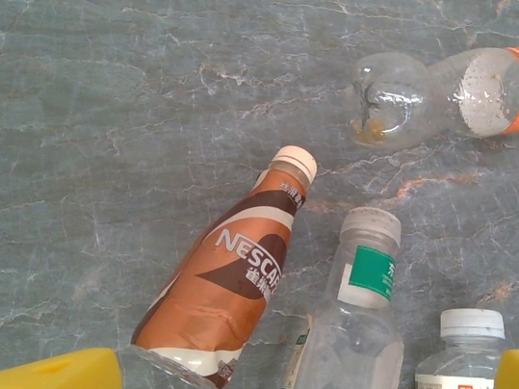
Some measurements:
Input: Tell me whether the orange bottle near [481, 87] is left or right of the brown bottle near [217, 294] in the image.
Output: right
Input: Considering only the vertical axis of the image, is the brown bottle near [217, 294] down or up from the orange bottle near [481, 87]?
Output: down
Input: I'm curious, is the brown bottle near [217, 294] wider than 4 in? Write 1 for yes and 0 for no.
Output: 0
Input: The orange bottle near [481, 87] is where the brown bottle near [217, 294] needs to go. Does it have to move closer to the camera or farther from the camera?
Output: farther
